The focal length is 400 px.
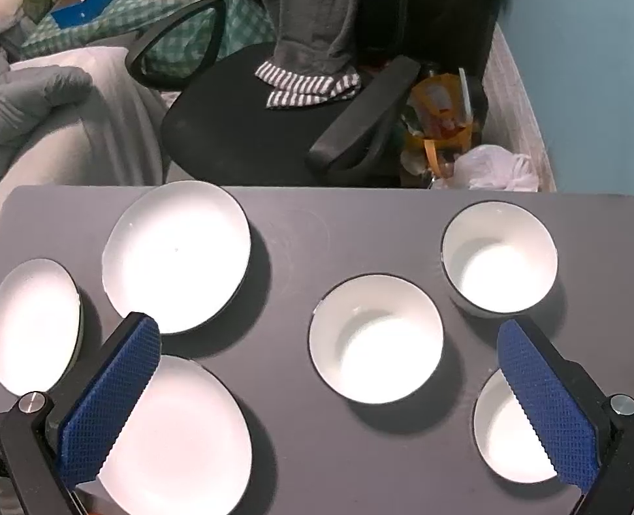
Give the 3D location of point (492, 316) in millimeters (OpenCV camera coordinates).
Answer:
(150, 54, 322)

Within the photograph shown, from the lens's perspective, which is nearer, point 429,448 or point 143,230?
point 429,448

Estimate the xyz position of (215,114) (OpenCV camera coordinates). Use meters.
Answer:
(-0.219, -0.298, 0.796)

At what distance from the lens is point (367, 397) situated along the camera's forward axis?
33.5cm

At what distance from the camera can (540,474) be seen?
0.282m

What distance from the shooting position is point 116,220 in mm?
452

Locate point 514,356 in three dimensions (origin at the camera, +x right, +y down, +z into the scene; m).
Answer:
(0.052, 0.028, 0.097)

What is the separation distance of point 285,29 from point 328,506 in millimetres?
877

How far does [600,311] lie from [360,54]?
0.672 meters

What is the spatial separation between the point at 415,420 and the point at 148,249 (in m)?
0.323

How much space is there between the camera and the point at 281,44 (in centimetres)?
82.1

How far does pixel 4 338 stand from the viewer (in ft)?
1.264

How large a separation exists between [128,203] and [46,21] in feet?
5.636

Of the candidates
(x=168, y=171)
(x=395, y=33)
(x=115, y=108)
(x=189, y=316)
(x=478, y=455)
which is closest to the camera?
(x=478, y=455)

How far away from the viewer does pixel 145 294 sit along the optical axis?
0.400 m

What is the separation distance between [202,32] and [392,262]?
1.346 m

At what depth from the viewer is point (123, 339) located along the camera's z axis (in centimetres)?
9.2

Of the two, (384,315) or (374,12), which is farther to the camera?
(374,12)

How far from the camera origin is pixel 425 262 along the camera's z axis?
387mm

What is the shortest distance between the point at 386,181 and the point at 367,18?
0.545 metres

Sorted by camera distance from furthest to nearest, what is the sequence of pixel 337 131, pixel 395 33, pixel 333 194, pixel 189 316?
pixel 395 33, pixel 337 131, pixel 333 194, pixel 189 316

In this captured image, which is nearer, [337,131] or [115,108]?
[337,131]

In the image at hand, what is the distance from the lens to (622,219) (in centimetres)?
37.0
